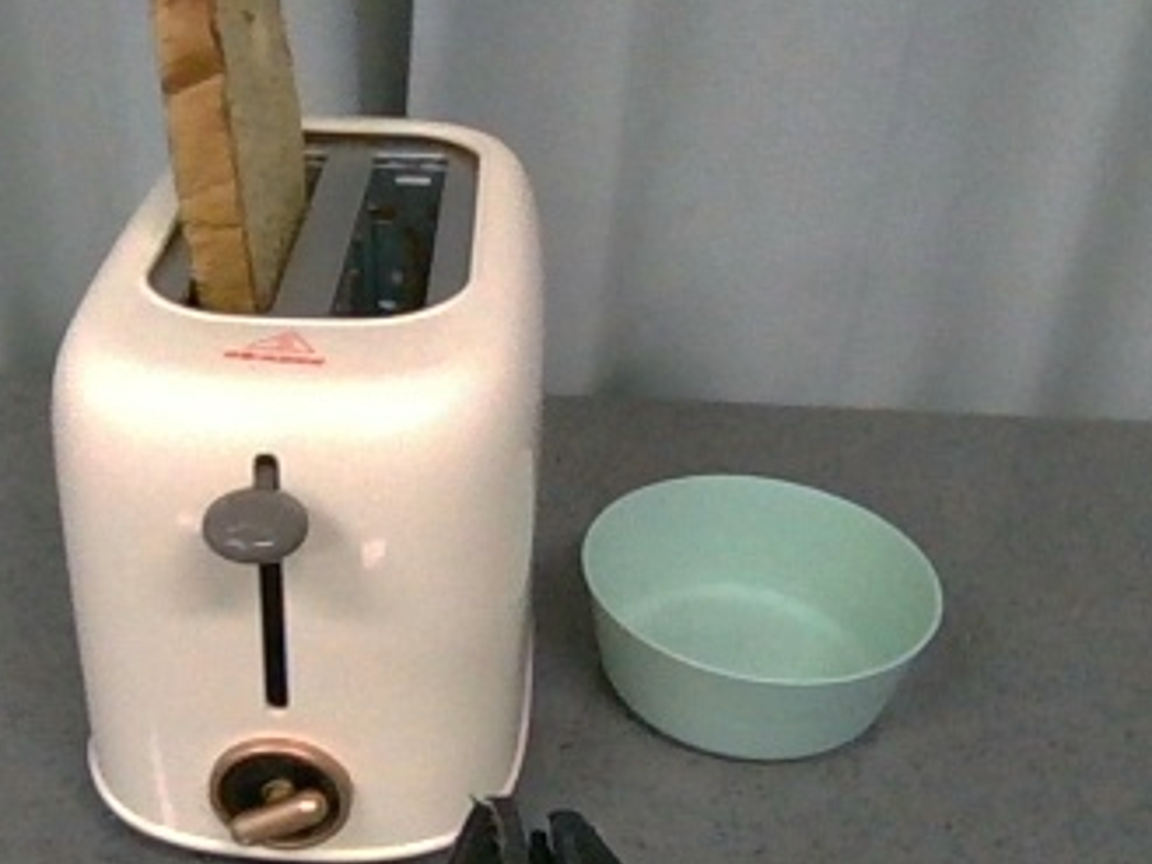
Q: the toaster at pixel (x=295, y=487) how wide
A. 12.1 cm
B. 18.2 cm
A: A
